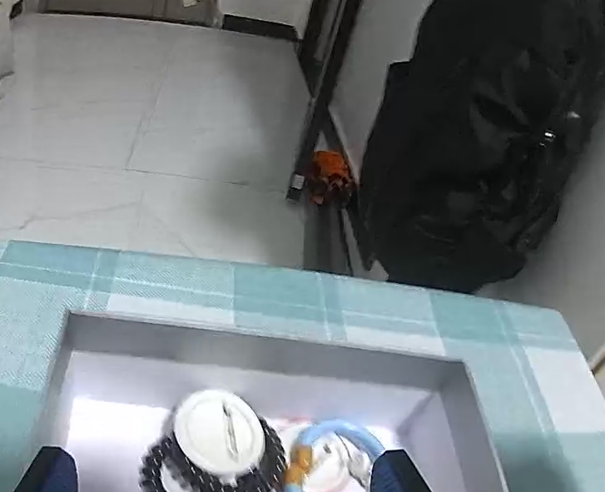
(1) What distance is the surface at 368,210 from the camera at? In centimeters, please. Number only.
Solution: 64.6
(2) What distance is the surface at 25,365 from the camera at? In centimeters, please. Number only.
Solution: 22.4
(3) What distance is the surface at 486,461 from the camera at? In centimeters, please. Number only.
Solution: 19.4
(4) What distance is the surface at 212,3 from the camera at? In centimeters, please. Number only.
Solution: 220.9
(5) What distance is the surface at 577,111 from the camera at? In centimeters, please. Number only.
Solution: 43.0
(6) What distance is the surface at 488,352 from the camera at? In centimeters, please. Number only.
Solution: 33.7
